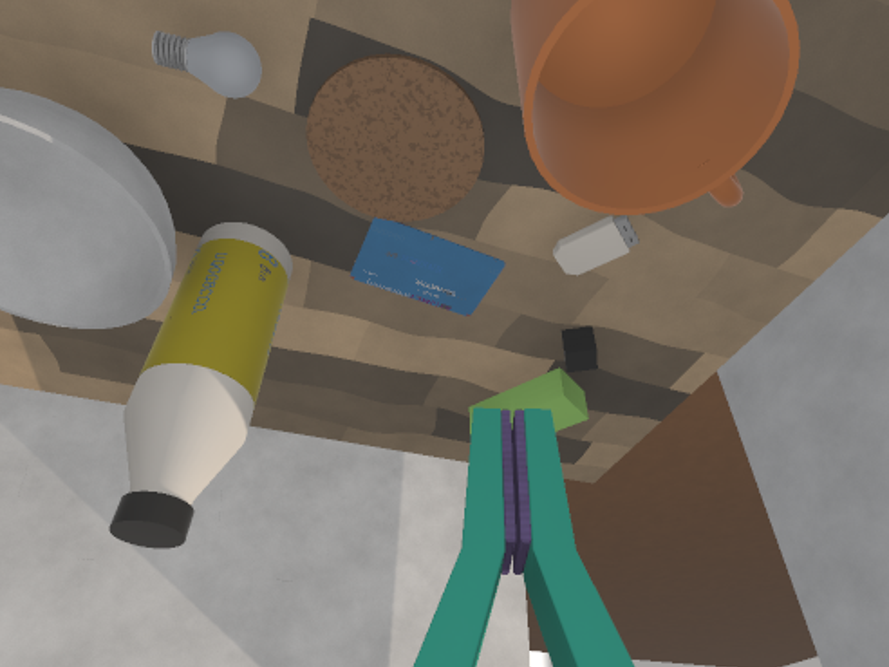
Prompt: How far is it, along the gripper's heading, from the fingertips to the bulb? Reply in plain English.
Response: The fingertips would come level with the bulb after a forward move of 18.3 cm.

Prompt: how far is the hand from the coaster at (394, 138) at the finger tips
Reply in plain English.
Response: Right now, the coaster is 21.4 cm from the gripper tips.

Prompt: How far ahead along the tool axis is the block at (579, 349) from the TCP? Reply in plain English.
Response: The forward distance from the fingertips along the gripper's pointing direction to the block at (579, 349) is 18.7 cm.

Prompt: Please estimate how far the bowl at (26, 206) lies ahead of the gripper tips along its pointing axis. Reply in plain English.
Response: Ignoring sideways offset, the bowl is ahead of the fingertips along the tool axis by 19.6 cm.

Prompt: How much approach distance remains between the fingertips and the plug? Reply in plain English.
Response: Moving straight along its axis, the tool tip reaches the level of the plug after 19.9 cm.

